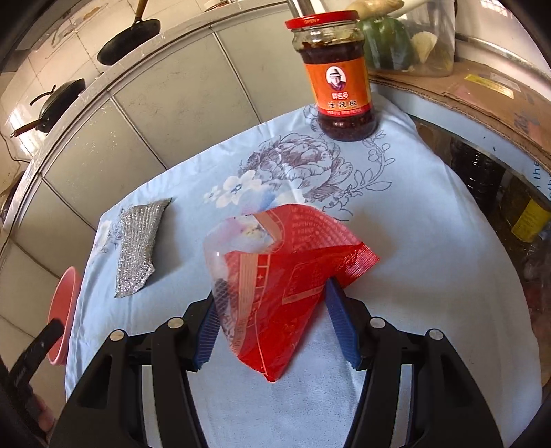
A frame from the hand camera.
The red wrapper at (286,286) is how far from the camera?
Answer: The depth of the red wrapper at (286,286) is 100 millimeters.
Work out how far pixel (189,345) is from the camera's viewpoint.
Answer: The range from the camera to pixel (189,345) is 67 millimeters.
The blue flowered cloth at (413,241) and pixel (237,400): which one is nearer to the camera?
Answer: Of the blue flowered cloth at (413,241) and pixel (237,400), the shallower in depth is pixel (237,400).
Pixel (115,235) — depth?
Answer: The camera is separated from pixel (115,235) by 264 millimeters.
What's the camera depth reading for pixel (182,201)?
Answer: Measured from the camera, pixel (182,201) is 238 millimeters away.
